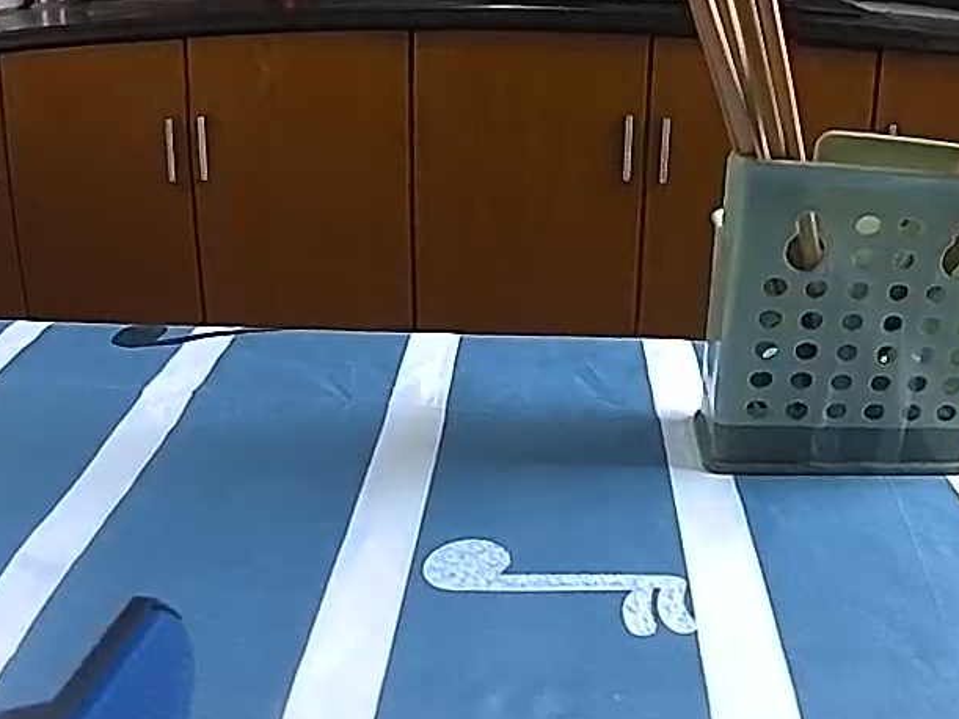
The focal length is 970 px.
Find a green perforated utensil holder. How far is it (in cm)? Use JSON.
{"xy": [853, 347], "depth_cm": 41.3}
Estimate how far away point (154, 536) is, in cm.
35.7
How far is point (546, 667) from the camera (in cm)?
30.7
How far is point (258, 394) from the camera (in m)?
0.476
